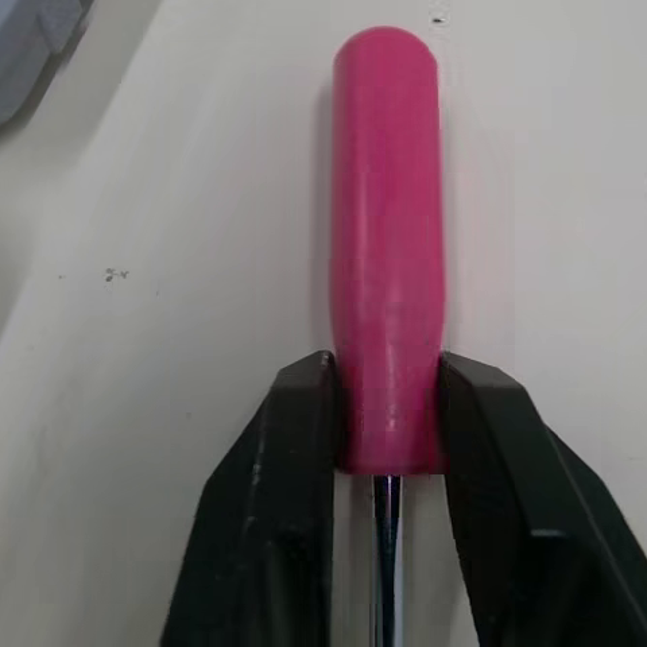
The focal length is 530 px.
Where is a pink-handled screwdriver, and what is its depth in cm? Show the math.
Pixel: (383, 202)
Edge pixels: (334, 336), (440, 336)
Apparent size = 440 - 334 = 106 px
Actual size ≈ 1.9 cm
Depth = focal length * actual size / apparent size = 530 * 1.9 / 106 = 9.5 cm
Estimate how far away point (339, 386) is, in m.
0.094
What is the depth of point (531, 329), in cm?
10.6
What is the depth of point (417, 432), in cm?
8.9
